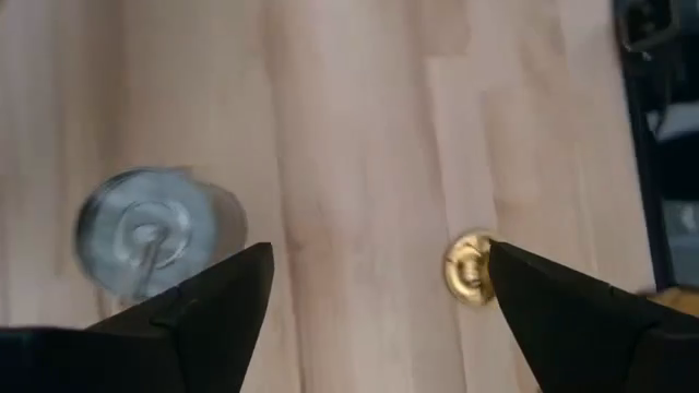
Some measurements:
The estimated depth of the brass stick near (470, 268) from the camera is 301 millimetres.
Between point (435, 83) and the cylinder near (154, 234), the one that lies farther from the camera is point (435, 83).
From the lens, point (406, 130) is about 310 millimetres away.
